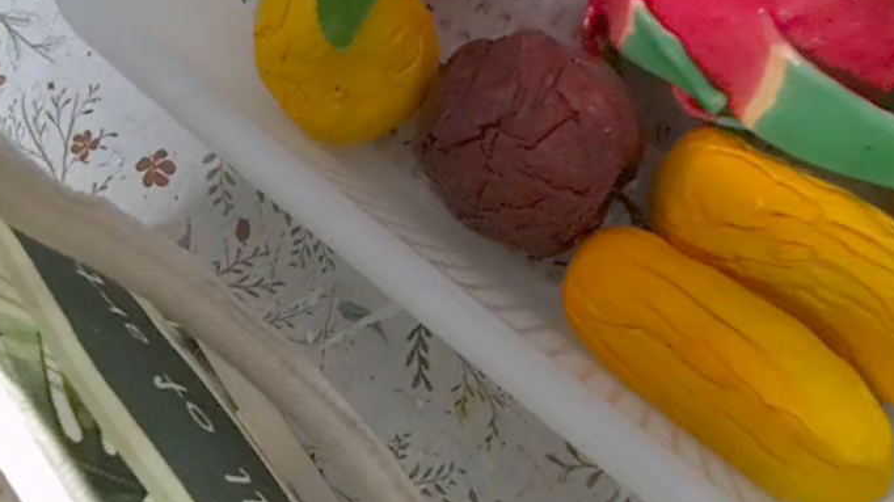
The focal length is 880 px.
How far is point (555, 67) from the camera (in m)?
0.285
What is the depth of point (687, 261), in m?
0.287
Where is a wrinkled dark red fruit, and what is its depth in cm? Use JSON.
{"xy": [528, 144], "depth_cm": 28.0}
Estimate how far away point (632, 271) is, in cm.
28.7
